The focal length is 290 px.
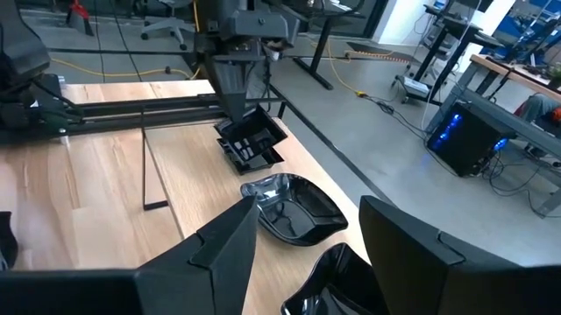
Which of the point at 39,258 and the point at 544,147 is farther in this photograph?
the point at 544,147

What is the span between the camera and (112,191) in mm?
440

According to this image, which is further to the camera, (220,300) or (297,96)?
(297,96)

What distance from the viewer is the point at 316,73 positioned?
3.26 m

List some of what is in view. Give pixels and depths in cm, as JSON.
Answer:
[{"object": "wavy-edged plate", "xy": [294, 208], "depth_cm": 29.2}]

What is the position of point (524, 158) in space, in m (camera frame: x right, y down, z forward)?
(2.247, 0.013, 2.641)

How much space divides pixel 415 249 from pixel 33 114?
60.7 cm

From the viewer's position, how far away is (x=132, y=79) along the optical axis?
2.24 m

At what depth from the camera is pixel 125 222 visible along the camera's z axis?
0.41 metres

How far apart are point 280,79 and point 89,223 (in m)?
2.79

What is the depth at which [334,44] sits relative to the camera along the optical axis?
4382 mm

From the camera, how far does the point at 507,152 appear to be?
2.65 metres

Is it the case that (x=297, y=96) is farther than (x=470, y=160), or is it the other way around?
(x=297, y=96)

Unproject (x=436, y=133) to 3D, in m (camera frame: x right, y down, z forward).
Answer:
(1.412, -0.226, 2.654)

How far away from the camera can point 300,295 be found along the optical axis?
0.20 meters

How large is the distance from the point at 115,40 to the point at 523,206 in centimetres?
391.0

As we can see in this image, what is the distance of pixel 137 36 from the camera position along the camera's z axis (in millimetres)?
2830

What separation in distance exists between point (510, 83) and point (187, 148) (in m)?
3.56
